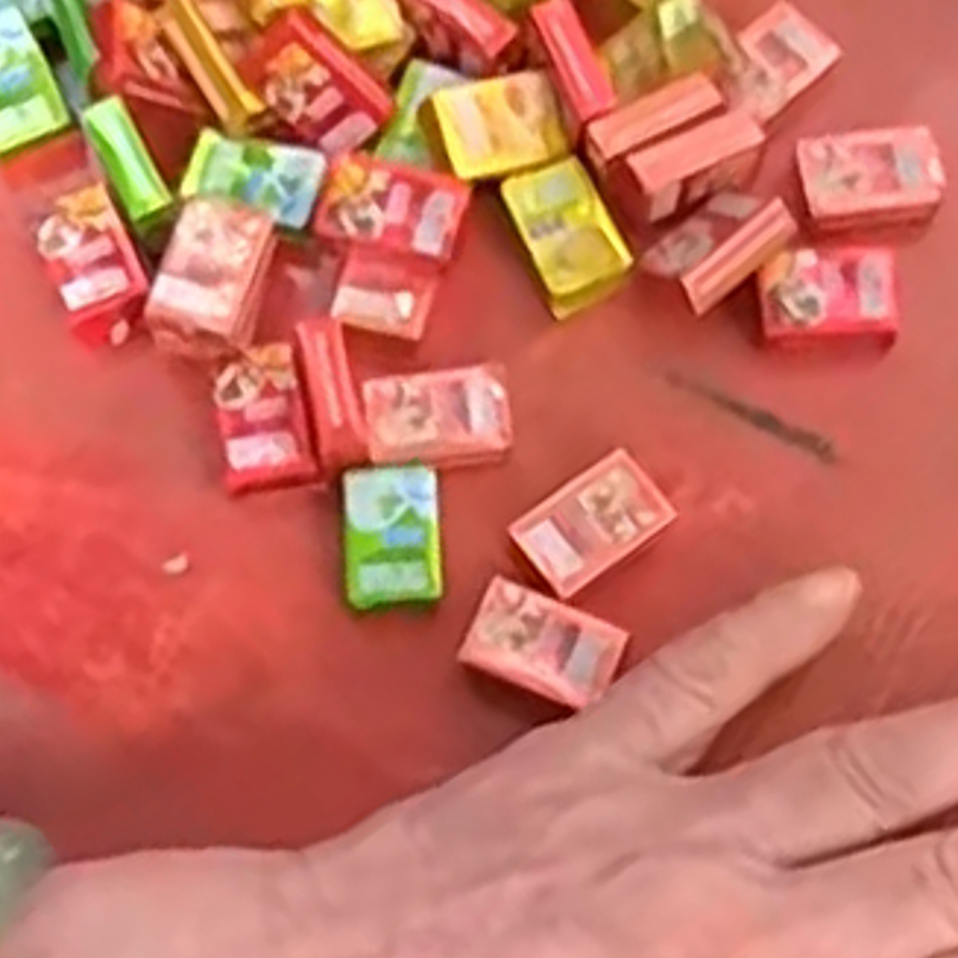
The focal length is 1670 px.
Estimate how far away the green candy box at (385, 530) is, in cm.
29.2
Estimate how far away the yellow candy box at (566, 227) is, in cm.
30.6
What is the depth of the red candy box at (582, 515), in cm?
29.4
